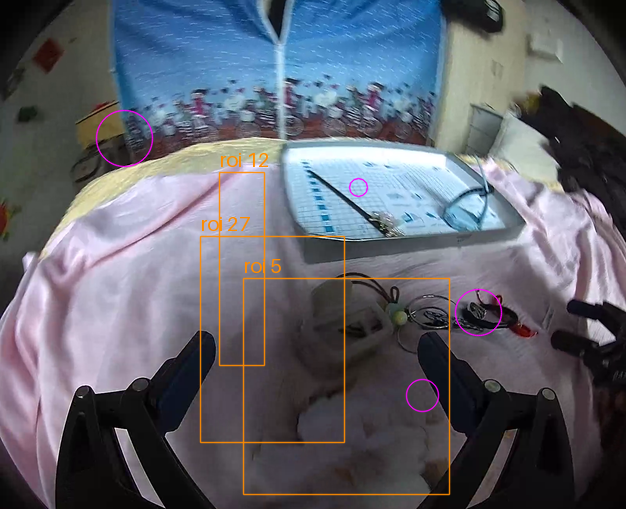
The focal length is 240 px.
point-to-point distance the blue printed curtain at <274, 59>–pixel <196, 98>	352 mm
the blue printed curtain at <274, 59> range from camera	671 mm
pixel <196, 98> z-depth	724 mm
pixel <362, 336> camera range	146 mm
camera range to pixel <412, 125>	965 mm
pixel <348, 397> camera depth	120 mm
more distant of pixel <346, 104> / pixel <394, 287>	pixel <346, 104>
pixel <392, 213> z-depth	288 mm
